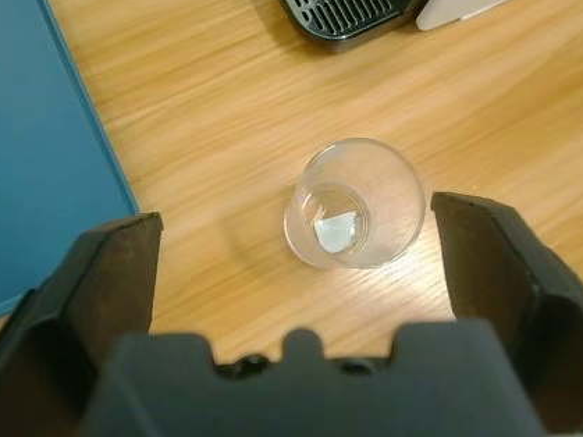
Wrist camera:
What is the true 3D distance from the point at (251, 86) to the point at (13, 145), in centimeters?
16.6 cm

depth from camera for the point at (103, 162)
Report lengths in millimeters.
284 mm

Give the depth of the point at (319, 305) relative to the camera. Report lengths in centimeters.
29.3 cm

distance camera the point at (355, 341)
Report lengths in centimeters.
29.3 cm

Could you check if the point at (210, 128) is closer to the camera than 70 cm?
Yes

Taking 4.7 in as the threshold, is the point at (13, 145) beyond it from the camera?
Yes

